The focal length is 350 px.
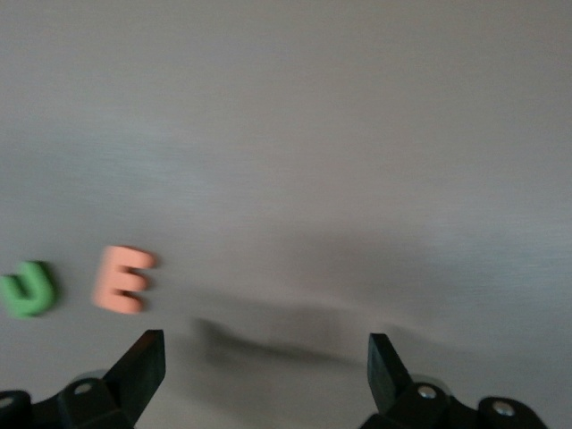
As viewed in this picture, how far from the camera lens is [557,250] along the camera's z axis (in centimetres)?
16.9

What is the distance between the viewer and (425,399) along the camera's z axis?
3.95 inches

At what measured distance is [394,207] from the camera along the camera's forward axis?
17.3cm

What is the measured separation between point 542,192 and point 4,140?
11.01 inches

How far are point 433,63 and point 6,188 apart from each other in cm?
23.3

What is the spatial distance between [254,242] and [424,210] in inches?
3.41

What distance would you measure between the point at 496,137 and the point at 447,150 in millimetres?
25

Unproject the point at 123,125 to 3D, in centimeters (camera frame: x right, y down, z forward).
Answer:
(-8.7, -4.9, 18.1)

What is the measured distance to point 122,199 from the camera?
0.180m

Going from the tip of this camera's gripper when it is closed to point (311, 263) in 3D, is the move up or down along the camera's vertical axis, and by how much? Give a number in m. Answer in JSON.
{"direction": "up", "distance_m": 0.040}

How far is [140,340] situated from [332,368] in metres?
0.093

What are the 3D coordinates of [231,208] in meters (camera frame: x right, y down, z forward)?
(-0.030, -0.005, 0.177)

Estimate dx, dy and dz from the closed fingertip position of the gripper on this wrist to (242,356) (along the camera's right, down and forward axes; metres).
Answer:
(-0.013, 0.008, 0.012)

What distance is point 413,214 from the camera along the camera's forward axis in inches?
6.80

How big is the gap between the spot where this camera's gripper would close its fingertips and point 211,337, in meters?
0.032

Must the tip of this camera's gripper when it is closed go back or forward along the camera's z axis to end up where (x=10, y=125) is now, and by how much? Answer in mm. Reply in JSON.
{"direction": "forward", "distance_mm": 20}

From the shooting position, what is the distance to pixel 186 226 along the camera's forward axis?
178 millimetres

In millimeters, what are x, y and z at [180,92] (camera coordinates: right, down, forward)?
(-57, -65, 179)

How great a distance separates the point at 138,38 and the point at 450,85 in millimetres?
162

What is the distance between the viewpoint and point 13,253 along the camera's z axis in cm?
18.3

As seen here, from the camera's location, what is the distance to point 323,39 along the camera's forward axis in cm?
17.6

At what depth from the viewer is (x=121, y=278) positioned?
0.173 meters
